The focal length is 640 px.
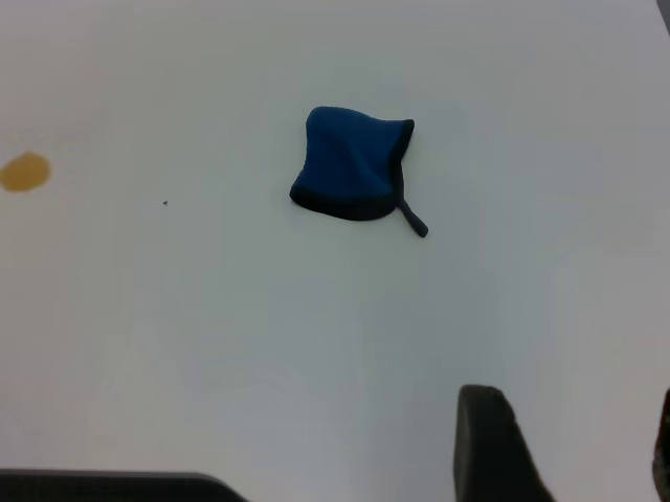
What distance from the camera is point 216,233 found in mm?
579

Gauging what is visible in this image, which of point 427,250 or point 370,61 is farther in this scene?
point 370,61

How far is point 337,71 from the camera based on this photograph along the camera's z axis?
2.267ft

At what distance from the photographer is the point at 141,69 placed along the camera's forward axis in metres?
0.695

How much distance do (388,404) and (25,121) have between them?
465mm

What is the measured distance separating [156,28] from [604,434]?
0.616 meters

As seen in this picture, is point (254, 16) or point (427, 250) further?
point (254, 16)

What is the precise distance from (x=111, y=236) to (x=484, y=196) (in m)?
0.345

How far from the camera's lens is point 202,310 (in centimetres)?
53.8

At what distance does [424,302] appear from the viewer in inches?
21.24

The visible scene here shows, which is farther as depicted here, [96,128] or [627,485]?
[96,128]

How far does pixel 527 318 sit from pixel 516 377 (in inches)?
2.11

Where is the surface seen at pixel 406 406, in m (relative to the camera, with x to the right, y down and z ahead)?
(0.060, 0.116, 0.492)

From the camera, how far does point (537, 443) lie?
0.476 m

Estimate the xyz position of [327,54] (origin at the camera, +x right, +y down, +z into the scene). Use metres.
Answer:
(-0.002, -0.223, 0.706)

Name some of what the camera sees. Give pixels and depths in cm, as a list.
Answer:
- dark bar (105, 486): 46.3 cm
- rag (351, 177): 59.5 cm

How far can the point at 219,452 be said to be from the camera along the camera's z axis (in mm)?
475

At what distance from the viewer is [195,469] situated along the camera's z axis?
0.469 metres
